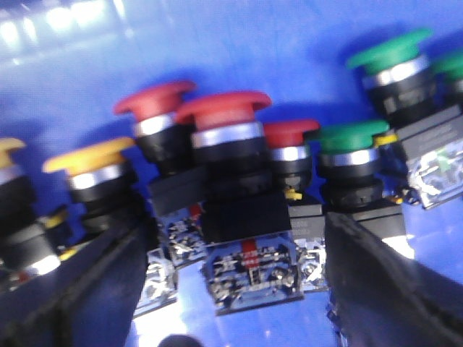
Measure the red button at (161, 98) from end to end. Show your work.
Actual size ≈ 3.4 cm
Endpoints: (116, 113), (193, 89)
Size in the image = √((193 − 116)² + (113 − 89)²) = 81 px
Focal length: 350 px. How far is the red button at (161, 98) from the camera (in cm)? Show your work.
Distance from the camera = focal length × actual size ÷ size in the image = 350 × 3.4 ÷ 81 = 14.7 cm
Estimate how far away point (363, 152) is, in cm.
15.4
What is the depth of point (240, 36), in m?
0.18
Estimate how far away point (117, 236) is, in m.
0.10
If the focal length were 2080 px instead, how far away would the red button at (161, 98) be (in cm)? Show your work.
Distance from the camera = focal length × actual size ÷ size in the image = 2080 × 3.4 ÷ 81 = 87.3 cm
